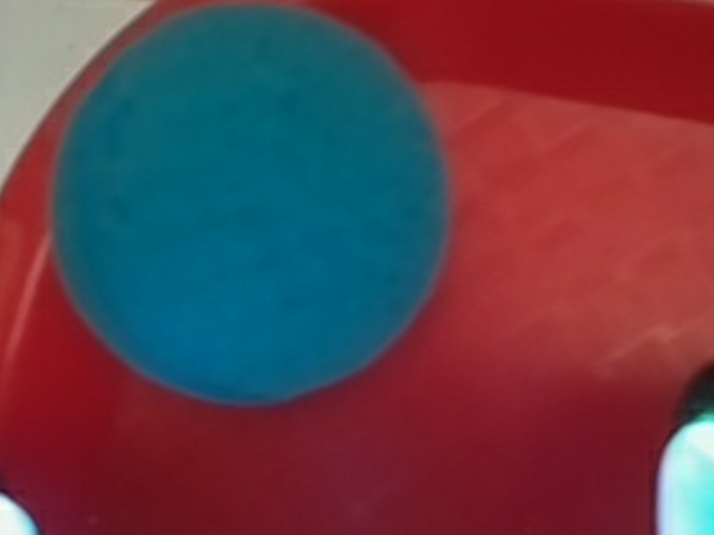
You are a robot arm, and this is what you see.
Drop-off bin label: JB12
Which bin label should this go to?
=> It should go to the bin labelled JB12.
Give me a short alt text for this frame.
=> Blurry round blue object on red
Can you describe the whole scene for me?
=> A round, matte blue object rests on a shiny red surface with a curved edge. Pale, bright shapes show at the two lower corners, probably the gripper's fingertips. The picture is blurry, and a pale area is visible beyond the red edge at the upper left.
Give me the range from the camera to the blue ball at 255,207. Answer in cm. Round it.
=> 8
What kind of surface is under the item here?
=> It's a glossy red surface with a curved rim, like a tray or dish.
If you measured straight from the spot at pixel 345,513 to the blue ball at 255,207 with a ruler, what would you get, in cm? Round it.
=> 4
